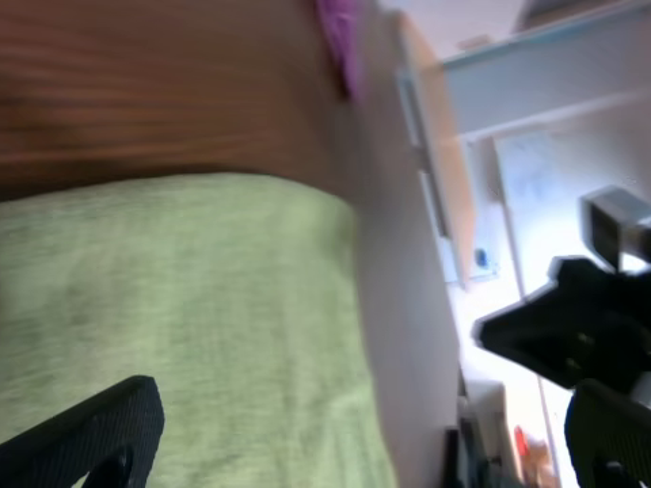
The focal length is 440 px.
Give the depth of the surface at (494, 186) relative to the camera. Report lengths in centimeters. Estimated at 338.0cm.
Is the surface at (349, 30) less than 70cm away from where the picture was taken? yes
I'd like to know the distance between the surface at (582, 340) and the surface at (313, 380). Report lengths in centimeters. 16.9cm
